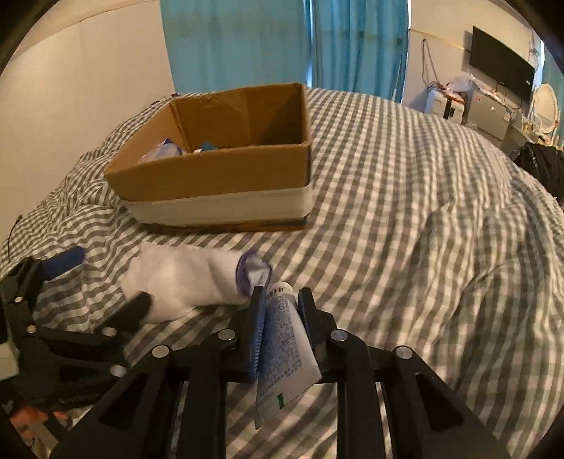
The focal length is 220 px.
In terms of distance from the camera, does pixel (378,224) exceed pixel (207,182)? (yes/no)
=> yes
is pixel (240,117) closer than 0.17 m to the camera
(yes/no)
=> no
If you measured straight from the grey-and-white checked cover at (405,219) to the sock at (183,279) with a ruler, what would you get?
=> ~0.22 m
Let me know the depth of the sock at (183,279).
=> ~0.16 m
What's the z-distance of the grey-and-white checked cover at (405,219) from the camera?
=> ~0.21 m
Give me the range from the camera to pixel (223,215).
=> ~0.22 m
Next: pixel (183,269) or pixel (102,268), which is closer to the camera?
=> pixel (183,269)
